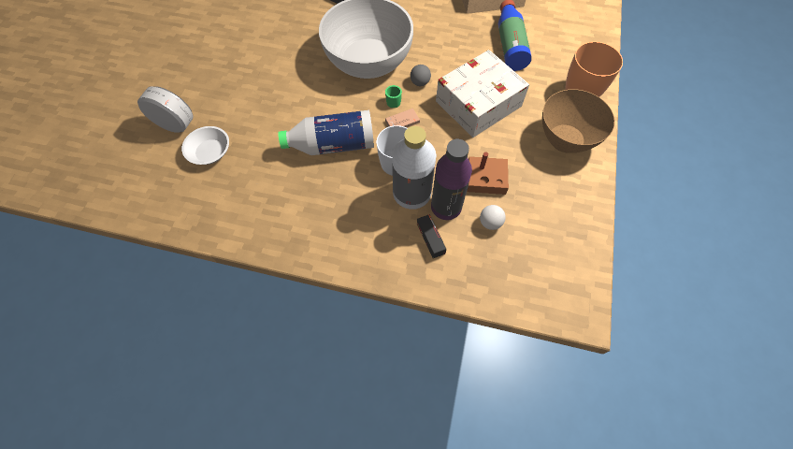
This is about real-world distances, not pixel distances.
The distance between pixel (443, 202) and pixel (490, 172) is 12.0 cm.
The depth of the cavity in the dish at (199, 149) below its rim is 1.8 cm.
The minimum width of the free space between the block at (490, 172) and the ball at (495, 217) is 3.6 cm.
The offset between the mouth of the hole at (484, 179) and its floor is 0.8 cm.
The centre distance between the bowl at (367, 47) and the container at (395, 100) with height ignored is 12.4 cm.
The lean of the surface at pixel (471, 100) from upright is 90 degrees.
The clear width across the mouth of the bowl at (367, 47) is 16.6 cm.
